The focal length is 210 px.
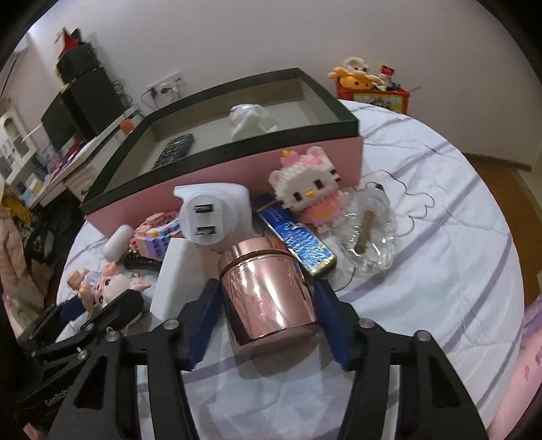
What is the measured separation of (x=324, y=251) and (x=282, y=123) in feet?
0.654

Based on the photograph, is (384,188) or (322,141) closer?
(322,141)

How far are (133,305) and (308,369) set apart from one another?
11.5cm

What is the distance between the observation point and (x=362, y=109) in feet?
0.788

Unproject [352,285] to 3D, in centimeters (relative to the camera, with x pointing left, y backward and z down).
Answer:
(-5.2, -11.6, 3.3)

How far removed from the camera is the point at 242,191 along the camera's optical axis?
5.39 inches

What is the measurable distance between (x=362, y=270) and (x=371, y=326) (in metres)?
0.052

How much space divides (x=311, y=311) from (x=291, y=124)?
9.03 inches

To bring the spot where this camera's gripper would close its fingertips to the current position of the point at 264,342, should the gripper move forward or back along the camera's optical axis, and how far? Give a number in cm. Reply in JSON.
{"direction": "back", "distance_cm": 4.0}

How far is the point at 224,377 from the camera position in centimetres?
9.9

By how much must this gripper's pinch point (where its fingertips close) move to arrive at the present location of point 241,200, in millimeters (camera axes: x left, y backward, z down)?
(18, -2, -56)

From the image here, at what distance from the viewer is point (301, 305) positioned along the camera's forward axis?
0.093m

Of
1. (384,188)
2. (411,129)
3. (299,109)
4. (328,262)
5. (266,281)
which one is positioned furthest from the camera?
(299,109)

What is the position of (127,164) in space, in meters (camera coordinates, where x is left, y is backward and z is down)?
(0.204, -0.245, -0.099)

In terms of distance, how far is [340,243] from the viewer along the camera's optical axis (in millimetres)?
125

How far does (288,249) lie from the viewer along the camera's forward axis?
4.58 inches

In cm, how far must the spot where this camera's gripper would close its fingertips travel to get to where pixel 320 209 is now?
6.1

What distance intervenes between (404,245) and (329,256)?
5.7 centimetres

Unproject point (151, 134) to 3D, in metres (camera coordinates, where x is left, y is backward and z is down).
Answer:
(0.209, -0.306, -0.176)

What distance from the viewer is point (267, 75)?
0.870ft

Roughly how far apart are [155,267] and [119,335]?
0.091m

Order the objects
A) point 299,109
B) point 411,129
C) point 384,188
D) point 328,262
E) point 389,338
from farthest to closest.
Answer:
1. point 299,109
2. point 411,129
3. point 384,188
4. point 328,262
5. point 389,338

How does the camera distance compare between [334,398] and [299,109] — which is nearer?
[334,398]

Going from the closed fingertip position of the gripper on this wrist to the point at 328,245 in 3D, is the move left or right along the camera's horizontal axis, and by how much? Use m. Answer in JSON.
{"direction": "right", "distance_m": 0.040}

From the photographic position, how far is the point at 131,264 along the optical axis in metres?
0.161

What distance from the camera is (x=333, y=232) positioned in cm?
13.8

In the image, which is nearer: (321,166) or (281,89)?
(321,166)
